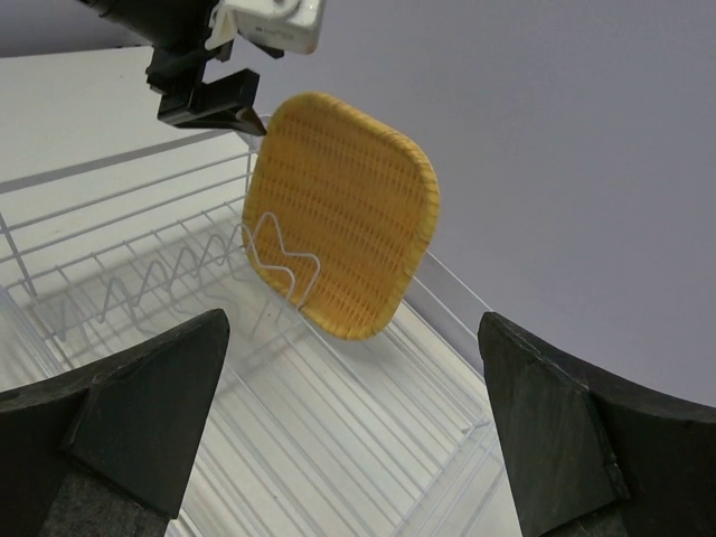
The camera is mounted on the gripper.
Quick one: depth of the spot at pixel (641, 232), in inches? About 12.4 inches.
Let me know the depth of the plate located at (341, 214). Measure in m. About 0.383 meters.
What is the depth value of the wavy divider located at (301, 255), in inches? About 16.3 inches.
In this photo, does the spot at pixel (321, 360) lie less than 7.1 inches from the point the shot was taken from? No.
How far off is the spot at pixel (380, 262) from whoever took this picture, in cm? About 37.8 centimeters.
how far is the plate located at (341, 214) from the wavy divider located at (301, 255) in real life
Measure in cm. About 6.1 centimeters.
